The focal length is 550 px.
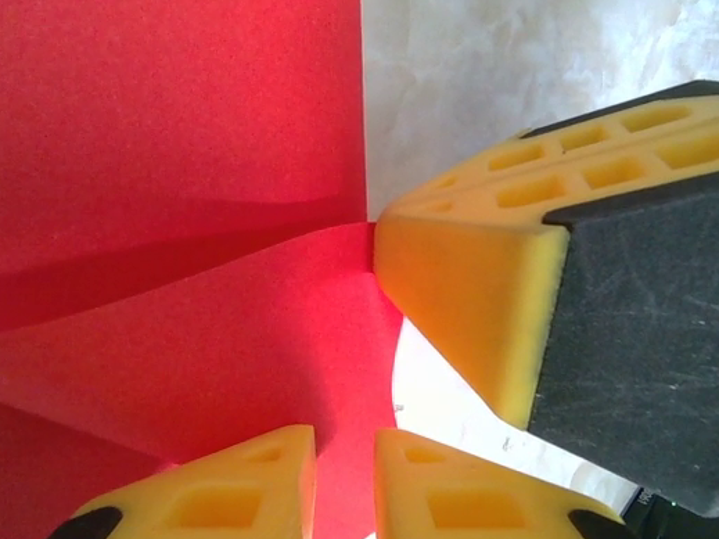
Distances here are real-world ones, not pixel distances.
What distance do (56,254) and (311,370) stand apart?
57 millimetres

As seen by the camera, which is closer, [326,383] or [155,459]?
[155,459]

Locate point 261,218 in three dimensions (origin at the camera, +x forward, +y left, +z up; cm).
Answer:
(9.9, 1.8, 0.9)

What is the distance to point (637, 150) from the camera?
0.081m

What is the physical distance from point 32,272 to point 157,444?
1.47 inches

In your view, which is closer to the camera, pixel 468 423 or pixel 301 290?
pixel 301 290

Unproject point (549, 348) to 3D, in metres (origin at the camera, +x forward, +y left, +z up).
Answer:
(0.073, -0.025, -0.010)

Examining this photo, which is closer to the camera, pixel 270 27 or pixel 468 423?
pixel 270 27

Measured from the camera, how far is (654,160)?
3.01 inches

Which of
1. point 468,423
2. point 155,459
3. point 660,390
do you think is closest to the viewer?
point 660,390

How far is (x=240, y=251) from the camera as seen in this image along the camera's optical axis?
0.319 feet

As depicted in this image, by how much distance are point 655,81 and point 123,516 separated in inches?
10.04

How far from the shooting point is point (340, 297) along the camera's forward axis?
0.117 metres

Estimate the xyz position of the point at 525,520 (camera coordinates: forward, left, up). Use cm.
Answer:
(6.5, -1.9, -2.9)

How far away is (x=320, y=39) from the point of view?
0.324ft

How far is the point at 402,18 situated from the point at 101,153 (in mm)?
70

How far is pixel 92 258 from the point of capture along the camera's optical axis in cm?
7.9

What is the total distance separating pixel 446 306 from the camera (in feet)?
0.287

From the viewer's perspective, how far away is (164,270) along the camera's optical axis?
88 millimetres

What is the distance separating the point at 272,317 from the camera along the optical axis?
0.344 feet

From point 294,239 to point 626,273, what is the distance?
0.060 metres

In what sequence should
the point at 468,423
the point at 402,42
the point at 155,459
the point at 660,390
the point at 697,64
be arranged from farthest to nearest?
1. the point at 697,64
2. the point at 468,423
3. the point at 402,42
4. the point at 155,459
5. the point at 660,390

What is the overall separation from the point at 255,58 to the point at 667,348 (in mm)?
75
